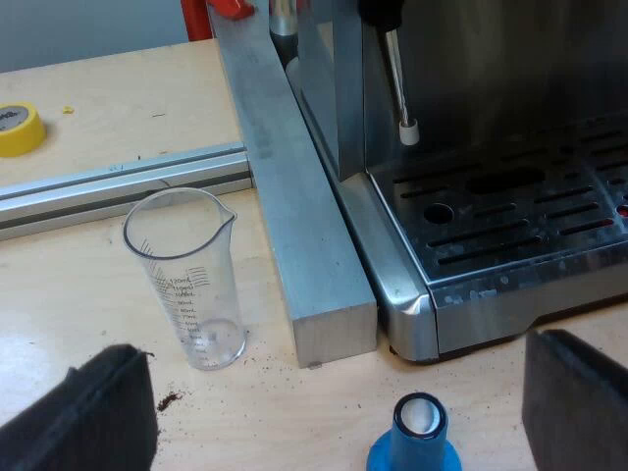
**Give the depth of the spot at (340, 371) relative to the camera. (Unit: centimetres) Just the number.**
37.6

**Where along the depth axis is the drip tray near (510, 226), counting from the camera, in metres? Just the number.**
0.376

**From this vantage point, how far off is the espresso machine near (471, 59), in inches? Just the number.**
15.3

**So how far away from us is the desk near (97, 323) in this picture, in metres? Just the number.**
0.414

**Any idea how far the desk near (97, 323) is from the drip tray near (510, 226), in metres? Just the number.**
0.284

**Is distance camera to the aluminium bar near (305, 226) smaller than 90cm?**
Yep

